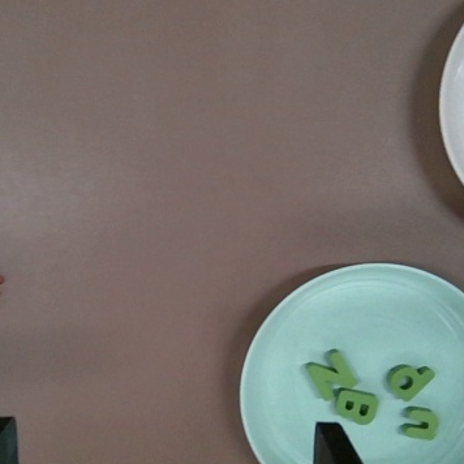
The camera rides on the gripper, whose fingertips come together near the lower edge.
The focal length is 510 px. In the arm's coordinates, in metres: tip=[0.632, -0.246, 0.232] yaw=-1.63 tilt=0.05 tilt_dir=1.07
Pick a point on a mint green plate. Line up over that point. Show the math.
Mint green plate: pixel (390, 314)
Where the gripper would land: (197, 312)
Offset right in the image ≈ 0.148 m
Offset up in the image ≈ -0.002 m
Image right, in the arm's axes = (cos(yaw), sin(yaw)) = (cos(-1.63), sin(-1.63)) = (-0.059, -0.998)
Image up, in the arm's axes = (-sin(yaw), cos(yaw)) = (0.998, -0.059)
Move = offset right × image right + offset up × image up = 0.148 × (-0.059, -0.998) + (-0.002) × (0.998, -0.059) = (-0.011, -0.148) m
Goal = tip + move = (0.632, -0.246) + (-0.011, -0.148) = (0.621, -0.394) m
Distance to move = √((-0.011)² + (-0.148)²) = 0.148 m
Lined up before the move (within 0.02 m)? 0.148 ≥ 0.02, so no
